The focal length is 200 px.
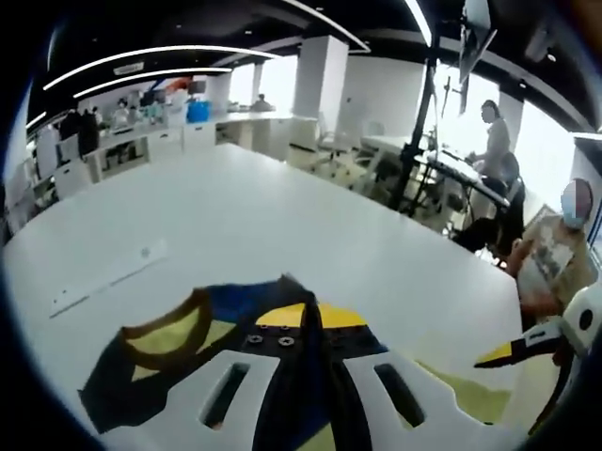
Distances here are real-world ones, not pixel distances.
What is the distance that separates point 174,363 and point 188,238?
8.19 inches

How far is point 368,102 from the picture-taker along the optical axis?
12.246 ft

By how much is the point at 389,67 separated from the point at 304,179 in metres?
4.46

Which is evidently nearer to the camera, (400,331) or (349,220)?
(400,331)

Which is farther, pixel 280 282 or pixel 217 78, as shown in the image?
pixel 217 78

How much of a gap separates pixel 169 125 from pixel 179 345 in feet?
7.29

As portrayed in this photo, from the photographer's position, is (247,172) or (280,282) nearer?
(280,282)

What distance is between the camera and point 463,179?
401 millimetres

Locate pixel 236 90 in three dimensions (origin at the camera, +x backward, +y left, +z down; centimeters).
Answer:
(-466.8, 215.0, -385.7)

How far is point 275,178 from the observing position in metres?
0.53

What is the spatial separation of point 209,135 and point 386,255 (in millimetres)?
2230

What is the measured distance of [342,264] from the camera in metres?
0.29

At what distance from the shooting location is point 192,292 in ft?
0.65

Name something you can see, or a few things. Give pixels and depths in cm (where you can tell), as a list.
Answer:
- large white table [282, 216]: 37.6 cm
- black stand [414, 141]: 53.1 cm
- navy garment [240, 305]: 20.0 cm
- white strip [103, 282]

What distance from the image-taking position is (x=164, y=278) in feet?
0.69

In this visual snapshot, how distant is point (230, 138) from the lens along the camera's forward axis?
3.08m

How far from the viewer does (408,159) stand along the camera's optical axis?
549 mm

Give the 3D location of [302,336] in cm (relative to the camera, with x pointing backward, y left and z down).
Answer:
(-7.6, 0.3, 5.0)
